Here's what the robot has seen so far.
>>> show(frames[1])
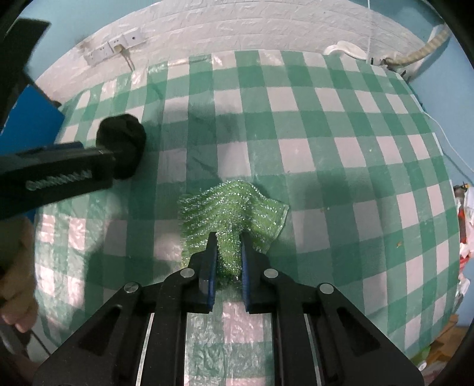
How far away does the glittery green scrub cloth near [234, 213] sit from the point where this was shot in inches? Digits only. 5.3
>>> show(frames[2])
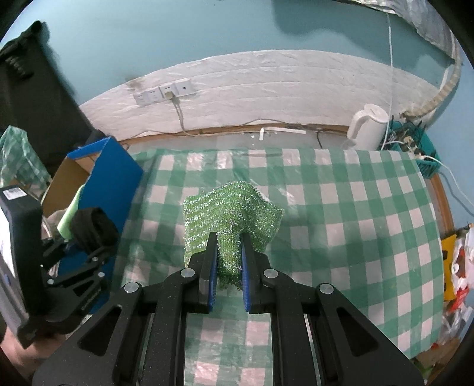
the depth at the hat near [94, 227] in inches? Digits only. 6.6
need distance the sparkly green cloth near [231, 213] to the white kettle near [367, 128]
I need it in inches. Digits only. 28.7
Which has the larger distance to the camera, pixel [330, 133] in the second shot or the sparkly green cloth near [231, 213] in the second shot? pixel [330, 133] in the second shot
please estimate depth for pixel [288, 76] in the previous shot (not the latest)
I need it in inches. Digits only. 7.1
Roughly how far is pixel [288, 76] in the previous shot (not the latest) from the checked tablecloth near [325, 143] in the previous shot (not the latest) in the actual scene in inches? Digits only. 3.8
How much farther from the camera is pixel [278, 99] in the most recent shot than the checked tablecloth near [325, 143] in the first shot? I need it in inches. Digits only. 22.2
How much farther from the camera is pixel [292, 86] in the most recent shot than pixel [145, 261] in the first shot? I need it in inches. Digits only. 20.2
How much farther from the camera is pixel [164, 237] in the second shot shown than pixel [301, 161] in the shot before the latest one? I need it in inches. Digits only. 4.8
